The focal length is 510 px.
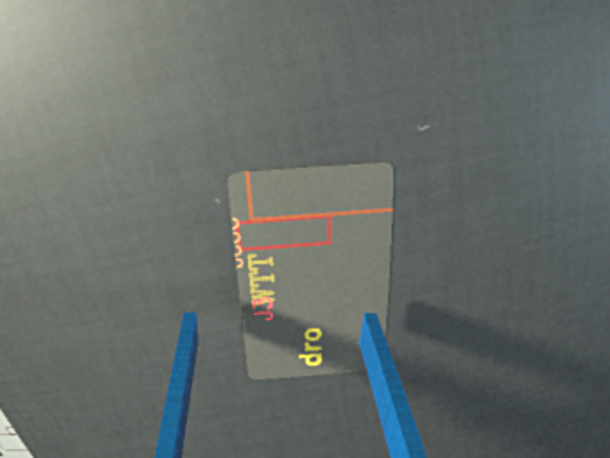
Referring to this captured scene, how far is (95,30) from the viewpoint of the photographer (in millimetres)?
136

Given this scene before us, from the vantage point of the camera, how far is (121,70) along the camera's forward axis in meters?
0.143

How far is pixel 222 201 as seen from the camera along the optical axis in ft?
0.539

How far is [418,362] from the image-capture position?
7.95 inches

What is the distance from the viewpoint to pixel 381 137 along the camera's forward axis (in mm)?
161

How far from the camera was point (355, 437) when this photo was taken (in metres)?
0.218

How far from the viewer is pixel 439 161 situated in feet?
0.544

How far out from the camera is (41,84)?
0.462ft

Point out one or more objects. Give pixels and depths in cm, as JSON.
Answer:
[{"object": "card", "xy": [310, 264], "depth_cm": 17.6}]
